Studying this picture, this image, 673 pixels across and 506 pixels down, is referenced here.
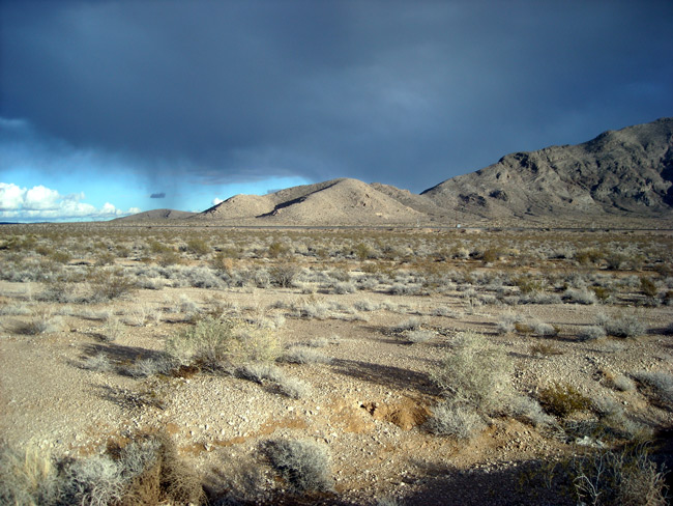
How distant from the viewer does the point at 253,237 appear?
49094mm

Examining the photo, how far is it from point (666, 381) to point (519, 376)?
2.66 m

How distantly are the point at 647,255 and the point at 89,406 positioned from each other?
38.1m

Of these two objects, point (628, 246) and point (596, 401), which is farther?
point (628, 246)

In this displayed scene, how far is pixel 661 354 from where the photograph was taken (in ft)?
28.5

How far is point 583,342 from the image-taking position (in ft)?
31.4

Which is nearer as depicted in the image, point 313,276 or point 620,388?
point 620,388

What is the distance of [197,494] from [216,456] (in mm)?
705

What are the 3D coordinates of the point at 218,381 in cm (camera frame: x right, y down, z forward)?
(-218, 237, 681)

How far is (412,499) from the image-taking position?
4453 millimetres

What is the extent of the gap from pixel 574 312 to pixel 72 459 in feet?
47.2

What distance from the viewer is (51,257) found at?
25.2 m

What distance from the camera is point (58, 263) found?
22.4 m

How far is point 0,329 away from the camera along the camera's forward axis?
9.57m

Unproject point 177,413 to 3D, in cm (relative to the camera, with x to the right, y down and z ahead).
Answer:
(-251, 253, 580)

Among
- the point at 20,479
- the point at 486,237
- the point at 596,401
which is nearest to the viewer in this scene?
the point at 20,479

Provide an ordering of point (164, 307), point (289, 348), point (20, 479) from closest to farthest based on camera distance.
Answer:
point (20, 479)
point (289, 348)
point (164, 307)

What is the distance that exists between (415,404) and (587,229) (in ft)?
270

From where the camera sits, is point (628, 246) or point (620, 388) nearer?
point (620, 388)

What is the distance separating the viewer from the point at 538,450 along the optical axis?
217 inches

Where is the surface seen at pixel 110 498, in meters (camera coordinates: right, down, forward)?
(-2.45, 2.65, 3.97)

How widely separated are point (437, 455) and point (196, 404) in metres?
3.86

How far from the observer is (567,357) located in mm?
8430
